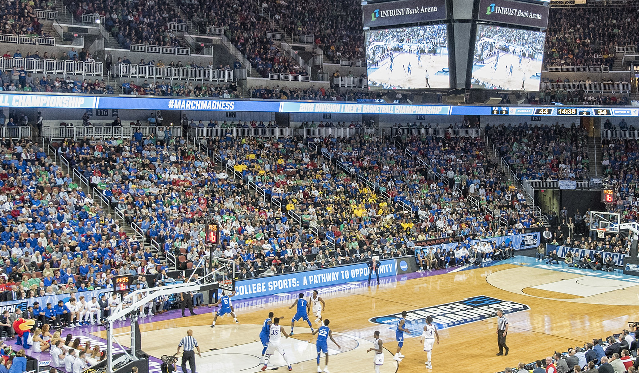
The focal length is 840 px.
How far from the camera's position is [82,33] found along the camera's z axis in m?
41.9

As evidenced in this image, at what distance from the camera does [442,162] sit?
49.1 m

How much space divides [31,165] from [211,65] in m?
13.1

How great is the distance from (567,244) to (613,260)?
132 inches

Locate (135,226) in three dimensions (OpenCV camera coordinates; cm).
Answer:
(-740, 167, 3457)

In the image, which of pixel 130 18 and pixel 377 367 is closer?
pixel 377 367

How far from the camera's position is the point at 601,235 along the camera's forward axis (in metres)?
42.6

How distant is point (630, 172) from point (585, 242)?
10.2 m

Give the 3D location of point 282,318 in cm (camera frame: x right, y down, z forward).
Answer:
(-129, 472, 2995)

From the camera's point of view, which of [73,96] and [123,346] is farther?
[73,96]

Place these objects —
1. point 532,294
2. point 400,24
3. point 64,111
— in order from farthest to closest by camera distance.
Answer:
point 64,111 > point 532,294 > point 400,24

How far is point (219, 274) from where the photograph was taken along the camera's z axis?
110ft

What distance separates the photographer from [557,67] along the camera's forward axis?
54.9 m

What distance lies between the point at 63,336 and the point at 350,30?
30.5 metres

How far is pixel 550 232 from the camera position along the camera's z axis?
45694 millimetres

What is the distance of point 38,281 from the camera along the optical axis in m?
28.8

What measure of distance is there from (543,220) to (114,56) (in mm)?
24505

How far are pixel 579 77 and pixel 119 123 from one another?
30279mm

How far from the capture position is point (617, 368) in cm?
1869

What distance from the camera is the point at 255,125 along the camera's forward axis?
45.0 metres

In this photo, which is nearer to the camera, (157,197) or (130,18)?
(157,197)

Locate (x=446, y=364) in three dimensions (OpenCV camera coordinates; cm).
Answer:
(362, 508, 2347)

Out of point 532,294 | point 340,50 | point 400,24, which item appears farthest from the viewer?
point 340,50
